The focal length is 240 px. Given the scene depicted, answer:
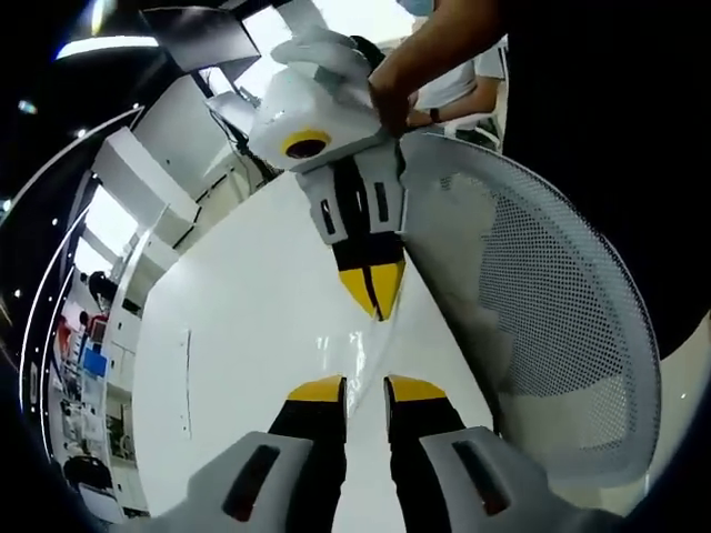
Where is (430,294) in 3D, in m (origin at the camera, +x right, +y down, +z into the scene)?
(0.093, 0.037, 0.308)

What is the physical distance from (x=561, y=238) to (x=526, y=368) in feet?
0.469

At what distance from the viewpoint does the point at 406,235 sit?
0.373 metres

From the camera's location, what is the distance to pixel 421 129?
81.8cm

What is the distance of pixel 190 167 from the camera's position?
337.0 centimetres

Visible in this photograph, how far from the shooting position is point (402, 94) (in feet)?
0.541

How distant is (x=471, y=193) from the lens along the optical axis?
0.768 feet

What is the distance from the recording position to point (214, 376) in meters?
0.385

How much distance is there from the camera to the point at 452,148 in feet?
0.749

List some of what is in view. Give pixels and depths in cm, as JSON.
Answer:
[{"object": "bag", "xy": [370, 347], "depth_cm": 30.3}]

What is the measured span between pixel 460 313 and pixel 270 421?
0.331 meters

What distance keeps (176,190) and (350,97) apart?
4.630m

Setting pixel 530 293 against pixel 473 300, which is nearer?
pixel 530 293

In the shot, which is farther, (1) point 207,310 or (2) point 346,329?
(1) point 207,310

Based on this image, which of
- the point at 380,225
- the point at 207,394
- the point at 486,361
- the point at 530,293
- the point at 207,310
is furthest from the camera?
the point at 207,310

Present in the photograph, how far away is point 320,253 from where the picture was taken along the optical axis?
43.8cm

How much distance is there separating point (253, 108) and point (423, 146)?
93.7 centimetres

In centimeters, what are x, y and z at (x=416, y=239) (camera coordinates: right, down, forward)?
(8.3, -4.3, 35.2)
